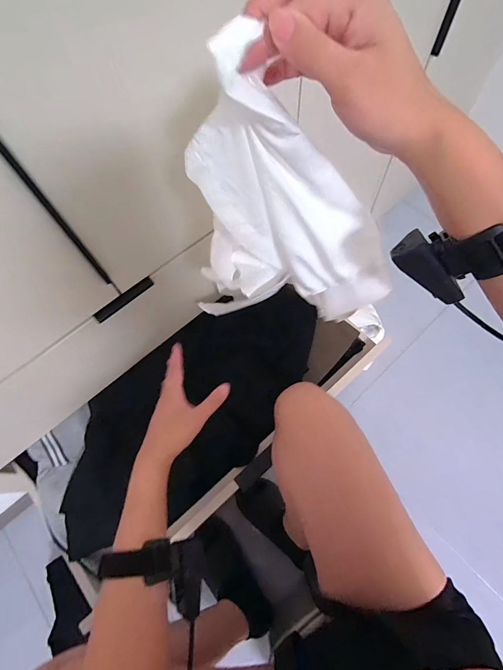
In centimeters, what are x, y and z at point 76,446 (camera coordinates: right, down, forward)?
(-35.1, 22.4, 65.8)

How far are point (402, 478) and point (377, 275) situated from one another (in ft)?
2.180

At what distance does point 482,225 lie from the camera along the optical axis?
0.228m

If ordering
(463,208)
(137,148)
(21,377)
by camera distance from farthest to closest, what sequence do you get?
(21,377), (137,148), (463,208)

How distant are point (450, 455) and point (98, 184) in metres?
0.883

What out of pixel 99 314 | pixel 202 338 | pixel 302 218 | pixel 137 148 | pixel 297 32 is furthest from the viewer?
pixel 202 338

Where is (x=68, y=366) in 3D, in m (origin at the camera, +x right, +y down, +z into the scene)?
(-0.364, 0.063, 0.652)

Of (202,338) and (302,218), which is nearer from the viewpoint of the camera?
(302,218)

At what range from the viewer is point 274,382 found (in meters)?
0.698

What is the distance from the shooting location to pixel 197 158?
303 mm

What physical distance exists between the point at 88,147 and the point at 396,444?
2.925 ft

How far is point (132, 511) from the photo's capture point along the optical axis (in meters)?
0.338

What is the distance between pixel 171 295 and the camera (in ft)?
2.266

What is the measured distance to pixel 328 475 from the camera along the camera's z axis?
0.467 metres

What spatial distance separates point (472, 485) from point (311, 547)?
0.493m

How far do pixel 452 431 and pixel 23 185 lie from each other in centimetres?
89.9

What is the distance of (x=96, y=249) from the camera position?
0.443 metres

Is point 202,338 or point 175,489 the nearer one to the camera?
point 175,489

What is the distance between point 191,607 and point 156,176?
19.63 inches

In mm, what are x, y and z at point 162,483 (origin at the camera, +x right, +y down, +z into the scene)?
(-98, 163, 361)

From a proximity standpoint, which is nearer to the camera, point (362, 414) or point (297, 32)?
point (297, 32)

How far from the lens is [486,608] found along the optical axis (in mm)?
711

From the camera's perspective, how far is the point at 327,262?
0.387m
